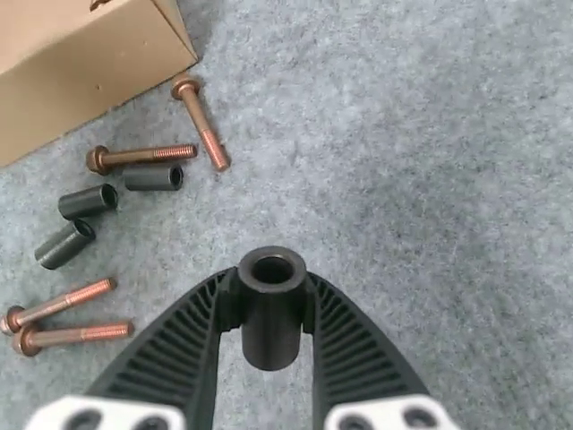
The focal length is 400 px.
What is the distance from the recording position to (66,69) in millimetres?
256

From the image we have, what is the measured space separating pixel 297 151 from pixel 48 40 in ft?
0.527

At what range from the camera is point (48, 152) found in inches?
11.99

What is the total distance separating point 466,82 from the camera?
0.241 m

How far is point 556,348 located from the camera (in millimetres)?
193

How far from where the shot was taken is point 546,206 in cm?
21.2

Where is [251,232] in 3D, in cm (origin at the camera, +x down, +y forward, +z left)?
(1.1, 24.7, 2.7)

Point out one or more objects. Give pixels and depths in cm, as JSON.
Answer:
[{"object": "upright black sleeve", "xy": [271, 313], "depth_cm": 11.6}]

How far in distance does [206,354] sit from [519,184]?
0.640 feet

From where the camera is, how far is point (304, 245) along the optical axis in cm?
23.7

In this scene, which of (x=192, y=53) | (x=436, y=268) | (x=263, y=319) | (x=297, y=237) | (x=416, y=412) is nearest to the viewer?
(x=416, y=412)

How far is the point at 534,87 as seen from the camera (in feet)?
0.758

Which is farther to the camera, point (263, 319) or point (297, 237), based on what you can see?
point (297, 237)

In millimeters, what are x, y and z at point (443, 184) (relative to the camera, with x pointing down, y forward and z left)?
(-18, 228, -84)

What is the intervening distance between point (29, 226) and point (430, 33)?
0.302m

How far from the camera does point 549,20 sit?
239 mm

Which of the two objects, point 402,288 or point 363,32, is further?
point 363,32

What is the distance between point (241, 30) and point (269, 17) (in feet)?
0.074
